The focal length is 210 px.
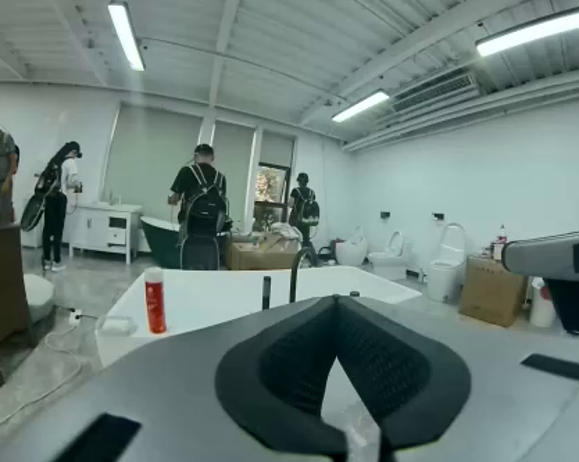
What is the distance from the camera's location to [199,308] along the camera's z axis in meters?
1.494

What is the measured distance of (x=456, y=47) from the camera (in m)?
1.877

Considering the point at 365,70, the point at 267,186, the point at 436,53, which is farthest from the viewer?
the point at 267,186

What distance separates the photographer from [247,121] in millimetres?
5530

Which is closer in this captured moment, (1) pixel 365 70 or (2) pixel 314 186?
(1) pixel 365 70

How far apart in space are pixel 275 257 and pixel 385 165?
14.128 feet

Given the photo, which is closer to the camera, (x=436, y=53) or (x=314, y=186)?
(x=436, y=53)

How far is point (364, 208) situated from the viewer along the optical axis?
21.481 ft

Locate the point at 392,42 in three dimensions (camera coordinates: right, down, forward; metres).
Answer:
(1.544, -3.064, 2.295)

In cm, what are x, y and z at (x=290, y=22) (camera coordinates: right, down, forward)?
(-15.9, -313.4, 231.5)

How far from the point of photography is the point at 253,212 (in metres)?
6.098

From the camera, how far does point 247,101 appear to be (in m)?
5.123

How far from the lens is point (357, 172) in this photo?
6867 millimetres

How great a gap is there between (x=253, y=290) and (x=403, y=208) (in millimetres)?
4779

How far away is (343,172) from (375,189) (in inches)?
56.00

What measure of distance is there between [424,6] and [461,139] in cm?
310.1

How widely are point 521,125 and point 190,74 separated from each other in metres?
7.118

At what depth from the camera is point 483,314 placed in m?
2.243

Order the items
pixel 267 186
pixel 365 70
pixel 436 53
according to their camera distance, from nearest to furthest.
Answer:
pixel 436 53, pixel 365 70, pixel 267 186

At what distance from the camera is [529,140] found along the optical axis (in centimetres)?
205.6

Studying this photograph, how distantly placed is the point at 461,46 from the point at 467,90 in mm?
969

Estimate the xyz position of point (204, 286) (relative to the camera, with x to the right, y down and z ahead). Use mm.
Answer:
(-710, 470, 1786)
